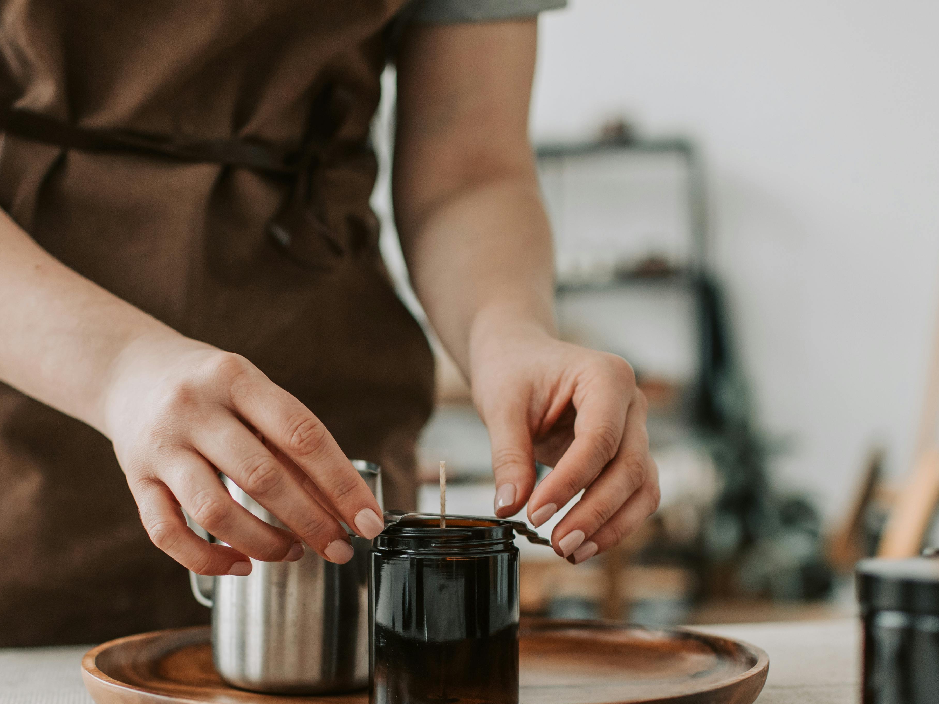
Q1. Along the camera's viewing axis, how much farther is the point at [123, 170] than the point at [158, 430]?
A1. around 0.280 m

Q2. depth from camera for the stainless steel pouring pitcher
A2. around 0.729 m

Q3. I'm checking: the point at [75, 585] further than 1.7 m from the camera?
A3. nope

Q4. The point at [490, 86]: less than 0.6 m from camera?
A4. nope

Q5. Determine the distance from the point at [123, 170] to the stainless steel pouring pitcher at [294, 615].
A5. around 0.371 m

